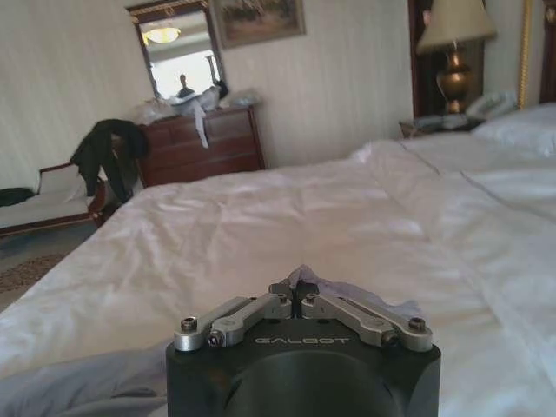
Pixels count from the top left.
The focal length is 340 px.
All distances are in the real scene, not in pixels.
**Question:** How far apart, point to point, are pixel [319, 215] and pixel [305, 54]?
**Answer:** My estimate is 2.75 m.

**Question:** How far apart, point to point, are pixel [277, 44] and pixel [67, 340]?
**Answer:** My estimate is 3.22 m.

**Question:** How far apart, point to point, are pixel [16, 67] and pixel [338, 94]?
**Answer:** My estimate is 3.17 m.

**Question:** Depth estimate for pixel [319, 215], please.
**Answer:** The camera is 1.01 m from pixel [319, 215].

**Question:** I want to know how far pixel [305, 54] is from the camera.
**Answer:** That's 3.28 m.

